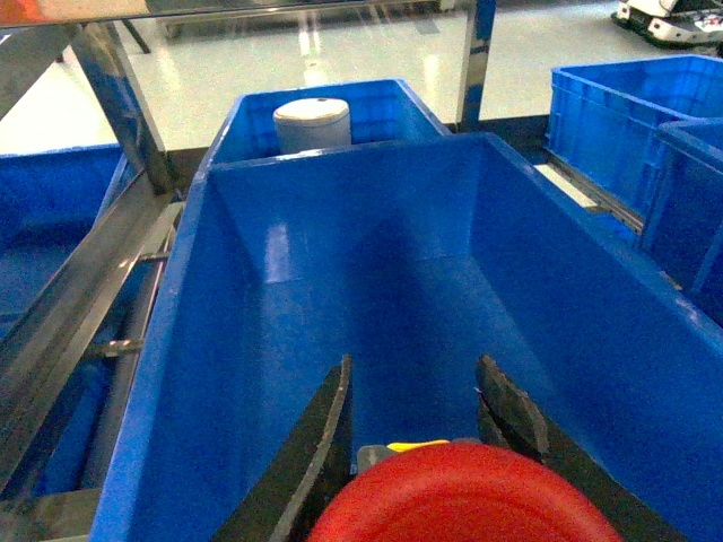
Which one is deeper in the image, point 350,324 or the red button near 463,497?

Point 350,324

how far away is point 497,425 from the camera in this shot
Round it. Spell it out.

Eight centimetres

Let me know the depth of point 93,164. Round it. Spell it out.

One hundred one centimetres

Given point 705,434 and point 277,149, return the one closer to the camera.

Point 705,434

